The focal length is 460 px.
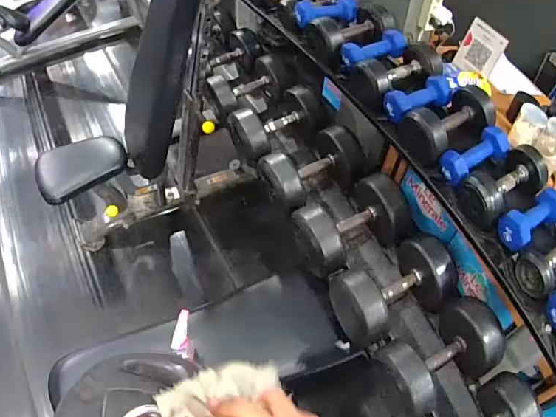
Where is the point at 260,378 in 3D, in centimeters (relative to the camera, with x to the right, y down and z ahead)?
(-1.3, 17.0, 43.6)

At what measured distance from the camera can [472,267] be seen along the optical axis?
1853mm

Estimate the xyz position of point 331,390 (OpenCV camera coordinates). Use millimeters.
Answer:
(228, 682, 1648)

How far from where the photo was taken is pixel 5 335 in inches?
59.89

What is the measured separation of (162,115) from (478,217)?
968 millimetres

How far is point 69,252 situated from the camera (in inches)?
72.35

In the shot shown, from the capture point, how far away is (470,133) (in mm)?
1130

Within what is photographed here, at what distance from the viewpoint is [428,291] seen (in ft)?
3.703

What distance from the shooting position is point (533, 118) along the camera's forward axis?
1.242 meters

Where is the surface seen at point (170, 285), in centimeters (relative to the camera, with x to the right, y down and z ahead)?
(-42.6, 30.8, 177.6)

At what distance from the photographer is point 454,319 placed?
3.382ft

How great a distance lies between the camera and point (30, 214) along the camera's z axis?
194.3cm

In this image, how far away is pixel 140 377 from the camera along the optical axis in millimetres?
398
